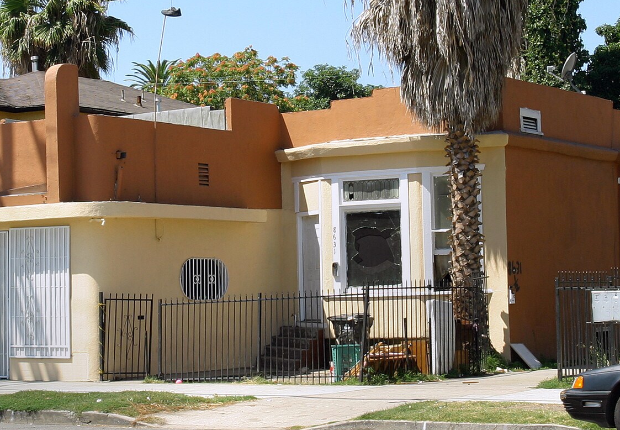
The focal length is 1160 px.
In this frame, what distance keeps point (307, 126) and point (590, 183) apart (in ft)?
18.8

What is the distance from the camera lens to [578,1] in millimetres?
37843

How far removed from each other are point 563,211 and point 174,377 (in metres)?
8.03

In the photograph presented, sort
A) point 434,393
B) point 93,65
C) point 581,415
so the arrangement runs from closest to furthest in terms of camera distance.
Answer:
1. point 581,415
2. point 434,393
3. point 93,65

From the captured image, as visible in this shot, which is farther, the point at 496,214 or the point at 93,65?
the point at 93,65

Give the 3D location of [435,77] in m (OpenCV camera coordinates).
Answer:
(2.09, -2.29, 19.45)

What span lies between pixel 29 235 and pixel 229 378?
4.36 m

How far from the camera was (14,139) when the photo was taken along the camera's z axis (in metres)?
20.8

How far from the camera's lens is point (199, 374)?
20.9m

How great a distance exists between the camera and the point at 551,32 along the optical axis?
3668cm

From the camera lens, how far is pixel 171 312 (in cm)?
2101

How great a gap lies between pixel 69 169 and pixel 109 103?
9.90 metres

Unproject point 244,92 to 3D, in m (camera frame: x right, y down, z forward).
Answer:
(-2.78, -5.20, 49.22)

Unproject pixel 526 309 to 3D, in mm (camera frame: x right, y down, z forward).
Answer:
(3918, 1705, 21158)

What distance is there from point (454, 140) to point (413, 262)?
256 centimetres

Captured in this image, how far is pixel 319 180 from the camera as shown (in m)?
22.5

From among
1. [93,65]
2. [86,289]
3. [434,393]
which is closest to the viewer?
[434,393]

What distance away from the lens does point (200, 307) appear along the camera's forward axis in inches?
850

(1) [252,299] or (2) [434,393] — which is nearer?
(2) [434,393]

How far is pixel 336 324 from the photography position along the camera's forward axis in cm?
2136

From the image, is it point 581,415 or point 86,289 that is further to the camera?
point 86,289

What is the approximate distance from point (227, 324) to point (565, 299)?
6.63 meters

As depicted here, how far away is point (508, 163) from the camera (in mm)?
21036
